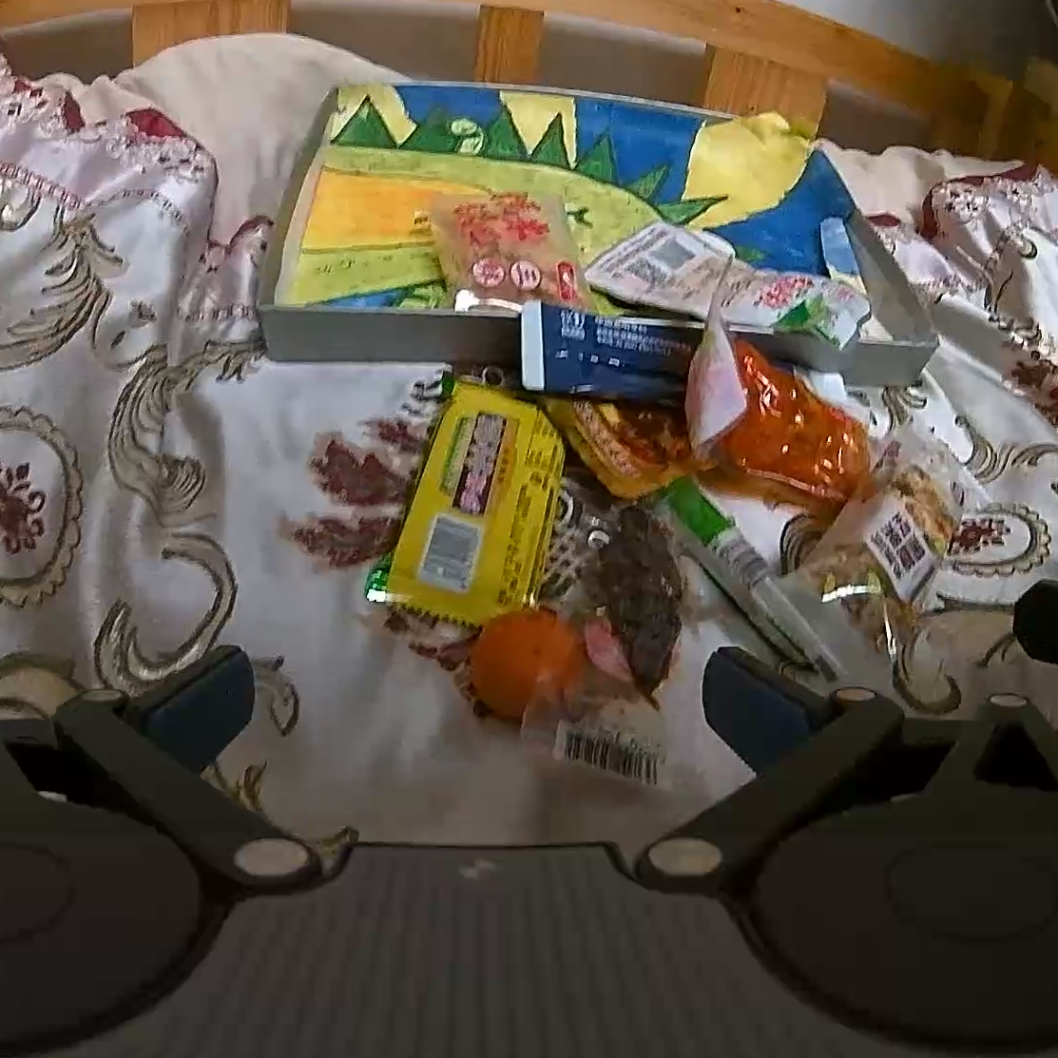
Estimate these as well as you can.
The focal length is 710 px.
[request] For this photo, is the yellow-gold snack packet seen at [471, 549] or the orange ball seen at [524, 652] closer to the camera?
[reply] The orange ball.
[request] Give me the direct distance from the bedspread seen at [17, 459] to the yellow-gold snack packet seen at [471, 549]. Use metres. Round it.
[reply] About 0.16m, straight-line.
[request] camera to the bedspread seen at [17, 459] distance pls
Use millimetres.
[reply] Its depth is about 201mm.
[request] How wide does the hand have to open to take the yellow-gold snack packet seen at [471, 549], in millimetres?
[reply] Probably around 50mm.
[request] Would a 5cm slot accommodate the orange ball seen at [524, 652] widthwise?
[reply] yep
